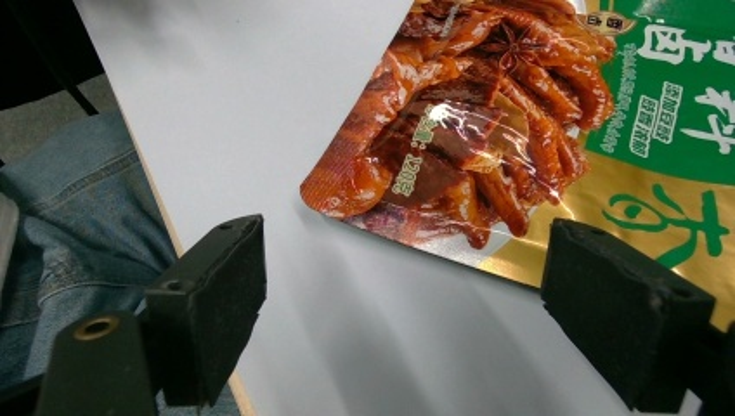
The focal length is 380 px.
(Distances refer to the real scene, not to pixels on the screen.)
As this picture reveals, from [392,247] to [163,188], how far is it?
0.106m

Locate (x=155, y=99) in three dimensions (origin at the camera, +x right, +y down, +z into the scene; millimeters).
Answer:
(-112, -57, 199)

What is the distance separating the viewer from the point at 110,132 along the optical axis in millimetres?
327

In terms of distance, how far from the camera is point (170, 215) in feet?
0.517

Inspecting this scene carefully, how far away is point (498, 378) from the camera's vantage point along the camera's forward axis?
4.39 inches

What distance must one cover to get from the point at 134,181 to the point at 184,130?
15.3cm

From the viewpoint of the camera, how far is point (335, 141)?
16.0 cm

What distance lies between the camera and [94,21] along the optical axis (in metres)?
0.247

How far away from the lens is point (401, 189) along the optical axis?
14.2cm

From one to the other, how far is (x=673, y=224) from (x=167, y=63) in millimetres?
250

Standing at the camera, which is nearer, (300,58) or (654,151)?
(654,151)

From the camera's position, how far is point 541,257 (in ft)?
0.405

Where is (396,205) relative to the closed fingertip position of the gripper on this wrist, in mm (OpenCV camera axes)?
(2, -7, 26)

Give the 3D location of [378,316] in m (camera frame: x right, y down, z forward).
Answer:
(0.004, 0.036, 0.126)

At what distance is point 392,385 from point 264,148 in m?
0.113

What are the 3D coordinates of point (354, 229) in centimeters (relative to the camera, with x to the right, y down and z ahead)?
(-0.5, 0.8, 14.3)

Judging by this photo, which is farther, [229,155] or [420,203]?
[229,155]

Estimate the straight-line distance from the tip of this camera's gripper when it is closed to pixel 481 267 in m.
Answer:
0.034

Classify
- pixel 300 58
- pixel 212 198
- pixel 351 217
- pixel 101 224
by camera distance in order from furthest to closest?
pixel 101 224 > pixel 300 58 > pixel 212 198 > pixel 351 217

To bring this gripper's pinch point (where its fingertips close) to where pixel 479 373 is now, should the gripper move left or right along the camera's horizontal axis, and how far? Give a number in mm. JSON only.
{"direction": "right", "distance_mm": 25}

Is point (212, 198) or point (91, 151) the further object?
point (91, 151)

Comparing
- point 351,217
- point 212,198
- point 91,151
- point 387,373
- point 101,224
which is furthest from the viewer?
point 91,151

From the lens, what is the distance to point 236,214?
0.154 meters

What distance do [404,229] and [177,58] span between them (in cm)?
17.5

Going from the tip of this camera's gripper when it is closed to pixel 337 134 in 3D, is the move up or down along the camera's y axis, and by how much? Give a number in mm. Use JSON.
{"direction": "up", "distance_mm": 38}

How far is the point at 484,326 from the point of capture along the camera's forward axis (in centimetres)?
12.0

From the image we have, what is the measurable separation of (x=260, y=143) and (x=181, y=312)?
0.123 meters
